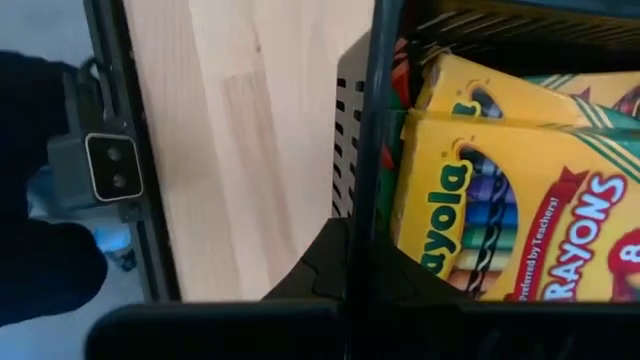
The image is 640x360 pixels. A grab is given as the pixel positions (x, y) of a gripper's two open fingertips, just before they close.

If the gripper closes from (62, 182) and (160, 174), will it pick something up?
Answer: Yes

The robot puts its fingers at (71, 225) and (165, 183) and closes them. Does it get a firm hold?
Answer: Yes

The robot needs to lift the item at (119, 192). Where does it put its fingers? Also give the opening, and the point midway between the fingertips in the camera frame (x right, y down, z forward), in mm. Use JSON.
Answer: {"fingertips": [[77, 221], [157, 165]], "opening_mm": 71, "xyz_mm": [-138, 11, 221]}

